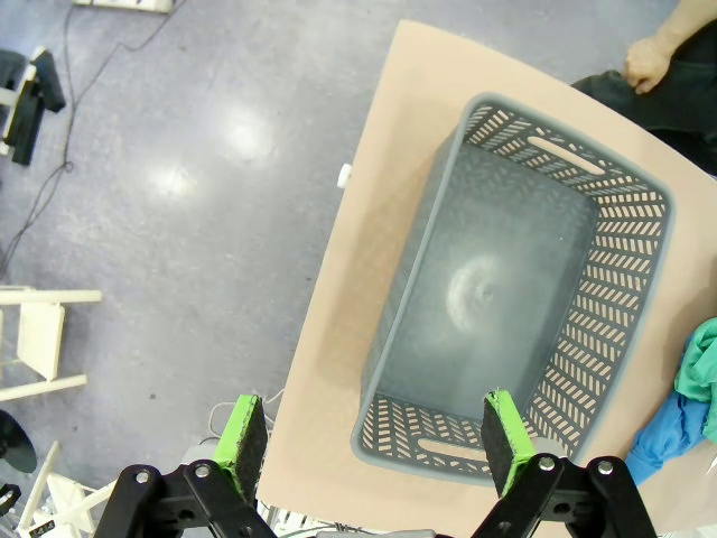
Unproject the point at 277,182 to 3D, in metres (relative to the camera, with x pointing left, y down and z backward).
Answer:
(0.253, -0.282, -1.246)

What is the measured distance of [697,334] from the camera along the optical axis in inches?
15.19

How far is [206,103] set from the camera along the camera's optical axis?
121.6cm

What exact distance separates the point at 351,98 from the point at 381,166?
36.92 inches

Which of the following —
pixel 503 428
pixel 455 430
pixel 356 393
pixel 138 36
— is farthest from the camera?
pixel 138 36

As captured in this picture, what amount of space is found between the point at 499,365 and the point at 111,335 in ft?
4.523

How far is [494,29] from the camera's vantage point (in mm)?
1195

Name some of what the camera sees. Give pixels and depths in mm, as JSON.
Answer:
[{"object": "grey slotted plastic basket", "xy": [629, 291], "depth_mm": 323}]

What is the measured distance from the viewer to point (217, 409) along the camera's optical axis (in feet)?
4.373

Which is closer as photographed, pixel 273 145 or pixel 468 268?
pixel 468 268

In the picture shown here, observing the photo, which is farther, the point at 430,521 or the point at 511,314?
the point at 430,521

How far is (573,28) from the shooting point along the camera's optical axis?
119.1 centimetres

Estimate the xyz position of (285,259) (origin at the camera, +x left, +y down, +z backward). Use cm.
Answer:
(22.8, -3.9, -127.2)

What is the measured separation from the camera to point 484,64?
0.384m

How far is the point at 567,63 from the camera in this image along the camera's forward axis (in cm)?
120.8

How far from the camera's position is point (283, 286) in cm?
128.2

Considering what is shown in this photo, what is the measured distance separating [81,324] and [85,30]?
1182 mm

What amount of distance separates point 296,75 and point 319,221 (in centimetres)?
48.8
